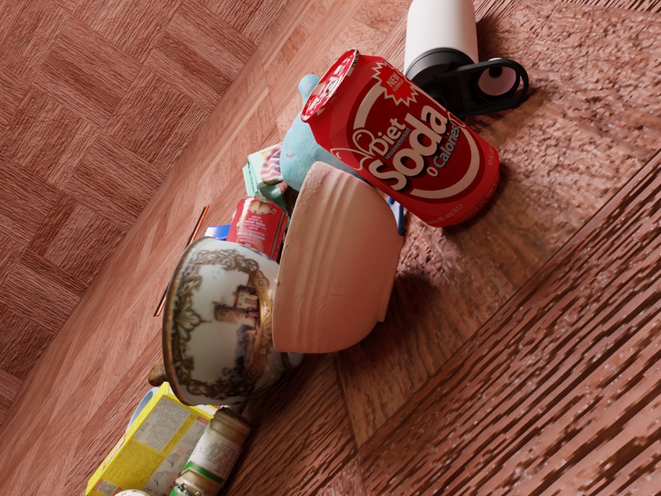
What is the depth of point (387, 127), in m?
0.430
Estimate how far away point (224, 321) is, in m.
0.527
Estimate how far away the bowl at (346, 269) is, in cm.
48.4
